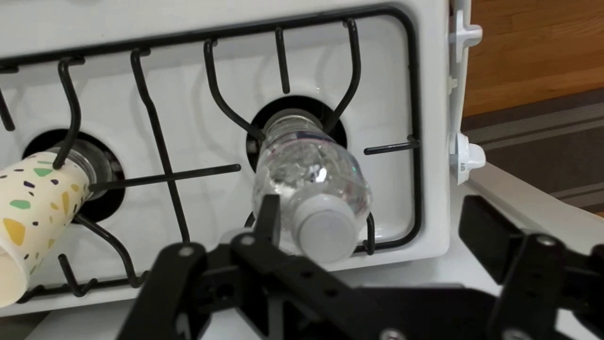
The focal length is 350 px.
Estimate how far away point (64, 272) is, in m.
0.328
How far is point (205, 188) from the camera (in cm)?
35.3
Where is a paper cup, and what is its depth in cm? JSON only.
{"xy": [45, 192], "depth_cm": 27.1}
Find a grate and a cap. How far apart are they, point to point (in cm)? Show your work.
Grate: pixel (70, 57), depth ~ 28.6 cm
Cap: pixel (326, 230), depth ~ 15.5 cm
Offset across the image ~ 23.7 cm
Depth offset = 28.6 - 15.5 = 13.1 cm
Straight-line distance = sqrt(offset across the image**2 + depth offset**2) = sqrt(23.7**2 + 13.1**2) = 27.1 cm
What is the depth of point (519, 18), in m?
1.107
